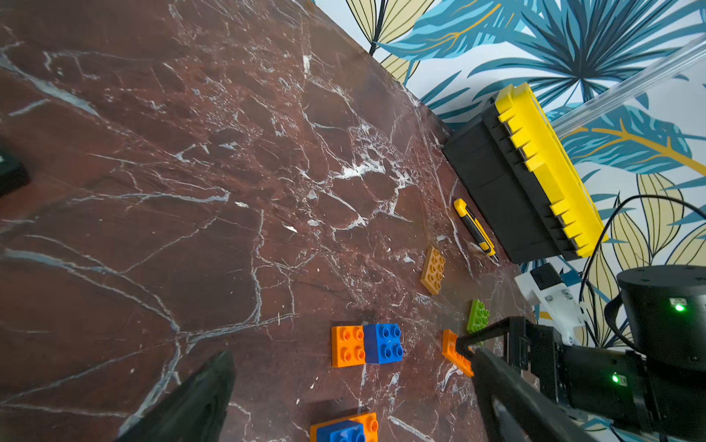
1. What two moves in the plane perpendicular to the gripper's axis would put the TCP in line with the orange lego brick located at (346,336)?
To line the gripper up with the orange lego brick located at (346,336) in its own frame, it should move 0.4 centimetres left and 10.7 centimetres down.
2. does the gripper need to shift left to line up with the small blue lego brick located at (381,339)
no
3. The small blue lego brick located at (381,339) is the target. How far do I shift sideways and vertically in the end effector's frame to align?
Move the gripper 2.8 centimetres right and 11.1 centimetres down.
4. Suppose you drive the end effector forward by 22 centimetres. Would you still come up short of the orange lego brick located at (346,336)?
no
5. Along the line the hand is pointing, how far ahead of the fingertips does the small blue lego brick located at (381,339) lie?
9.8 centimetres from the fingertips.
